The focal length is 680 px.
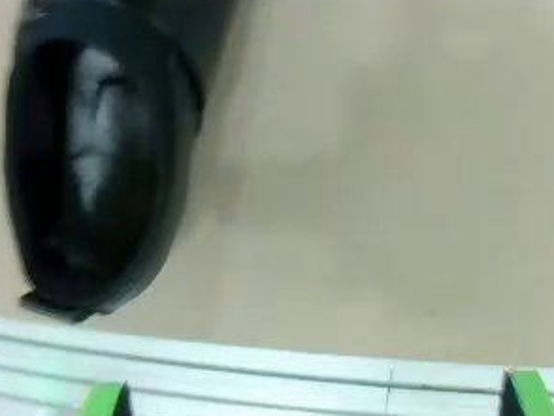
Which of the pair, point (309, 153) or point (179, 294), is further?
point (179, 294)

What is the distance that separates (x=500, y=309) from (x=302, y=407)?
236mm

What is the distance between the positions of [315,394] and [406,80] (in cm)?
29.8

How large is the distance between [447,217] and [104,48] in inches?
7.26

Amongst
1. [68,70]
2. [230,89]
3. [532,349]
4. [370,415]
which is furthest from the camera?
[370,415]

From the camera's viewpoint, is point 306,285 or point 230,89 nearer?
point 230,89

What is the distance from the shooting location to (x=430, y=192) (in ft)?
1.041

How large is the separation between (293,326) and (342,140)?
0.329 feet

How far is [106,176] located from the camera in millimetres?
260

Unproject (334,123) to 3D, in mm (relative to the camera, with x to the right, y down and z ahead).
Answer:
(26, -39, 312)

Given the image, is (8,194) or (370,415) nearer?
(8,194)

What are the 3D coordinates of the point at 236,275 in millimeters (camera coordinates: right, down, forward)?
(-20, 34, 342)

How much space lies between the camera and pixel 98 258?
0.857ft

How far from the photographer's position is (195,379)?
52.6 cm

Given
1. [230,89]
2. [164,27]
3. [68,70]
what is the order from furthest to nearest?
[230,89] > [68,70] > [164,27]

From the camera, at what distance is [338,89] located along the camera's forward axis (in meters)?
0.307

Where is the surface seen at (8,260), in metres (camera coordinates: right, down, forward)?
(-0.146, 0.029, 0.354)

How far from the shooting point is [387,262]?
0.331 meters

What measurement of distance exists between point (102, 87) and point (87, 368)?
34.9 centimetres

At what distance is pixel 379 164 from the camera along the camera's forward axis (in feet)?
1.036

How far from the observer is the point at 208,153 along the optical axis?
1.060 feet

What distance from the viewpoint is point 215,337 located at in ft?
1.162

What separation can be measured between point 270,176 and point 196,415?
28.8cm
